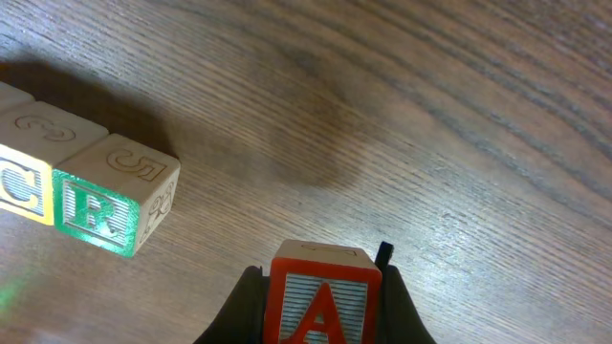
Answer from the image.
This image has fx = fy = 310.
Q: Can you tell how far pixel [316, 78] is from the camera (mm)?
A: 105 millimetres
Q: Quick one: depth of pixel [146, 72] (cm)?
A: 11.1 centimetres
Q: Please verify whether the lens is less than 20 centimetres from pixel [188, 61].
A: yes
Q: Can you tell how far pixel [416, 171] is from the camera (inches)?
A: 4.6 inches
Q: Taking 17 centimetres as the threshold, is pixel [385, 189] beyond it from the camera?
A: no
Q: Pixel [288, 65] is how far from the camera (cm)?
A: 10.4 centimetres
